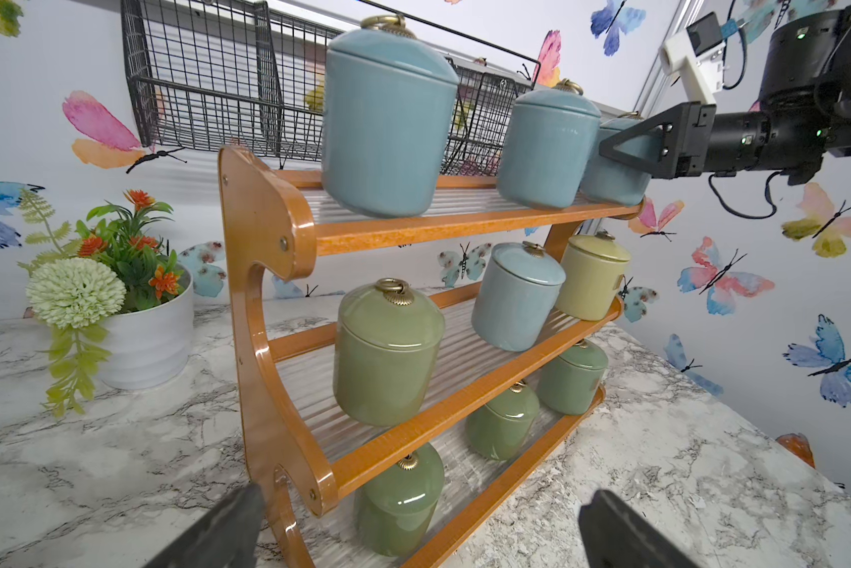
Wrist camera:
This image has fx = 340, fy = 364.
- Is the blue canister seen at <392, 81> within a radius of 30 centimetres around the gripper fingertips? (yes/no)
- Yes
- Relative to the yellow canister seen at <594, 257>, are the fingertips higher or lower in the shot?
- Lower
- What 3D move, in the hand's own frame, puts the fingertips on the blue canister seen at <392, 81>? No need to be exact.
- Left 1 centimetre; up 11 centimetres; forward 13 centimetres
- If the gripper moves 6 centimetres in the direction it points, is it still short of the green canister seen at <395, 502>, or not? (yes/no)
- Yes
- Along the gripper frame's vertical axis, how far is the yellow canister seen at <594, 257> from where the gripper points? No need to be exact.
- Down 5 centimetres
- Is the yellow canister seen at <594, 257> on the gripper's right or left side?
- Right
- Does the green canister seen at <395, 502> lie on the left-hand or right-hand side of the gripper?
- Left
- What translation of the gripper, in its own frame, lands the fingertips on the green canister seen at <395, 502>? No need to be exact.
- Left 2 centimetres; down 16 centimetres; forward 11 centimetres
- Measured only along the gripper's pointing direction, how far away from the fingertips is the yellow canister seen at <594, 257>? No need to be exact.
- 33 centimetres
